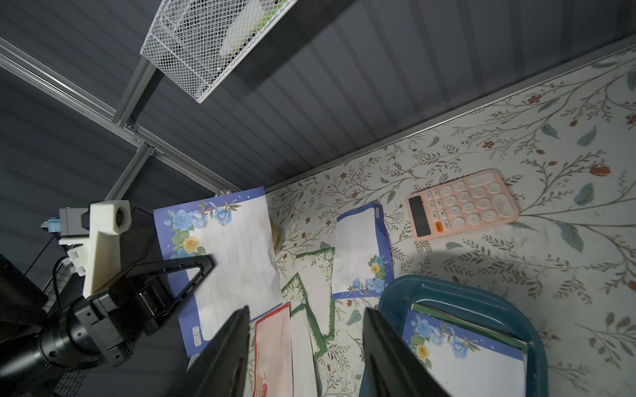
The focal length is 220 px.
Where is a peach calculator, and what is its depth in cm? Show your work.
Position in the image: (471, 203)
Endpoints: (455, 180), (468, 231)
Apparent size = sqrt((468 - 455)^2 + (231 - 180)^2) = 53 px
Real size: about 8.4 cm
Distance from the camera = focal length * real size / apparent size = 220 * 8.4 / 53 = 34.9 cm
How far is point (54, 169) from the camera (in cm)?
55.9
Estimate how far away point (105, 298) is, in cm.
19.0
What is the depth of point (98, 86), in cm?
58.8
